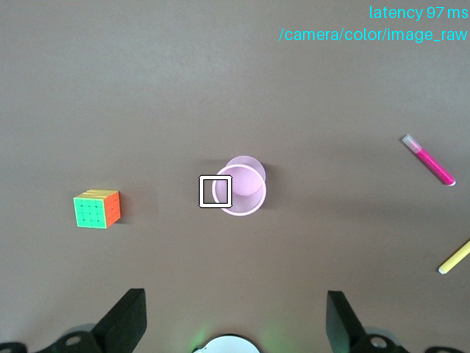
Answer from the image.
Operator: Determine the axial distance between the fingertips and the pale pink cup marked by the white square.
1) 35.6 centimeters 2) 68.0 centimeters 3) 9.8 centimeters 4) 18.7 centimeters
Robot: 1) 35.6 centimeters
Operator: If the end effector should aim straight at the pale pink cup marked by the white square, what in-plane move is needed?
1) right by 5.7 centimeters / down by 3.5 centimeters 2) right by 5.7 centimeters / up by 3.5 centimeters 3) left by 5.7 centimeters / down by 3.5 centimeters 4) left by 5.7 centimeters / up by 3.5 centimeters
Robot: 4) left by 5.7 centimeters / up by 3.5 centimeters
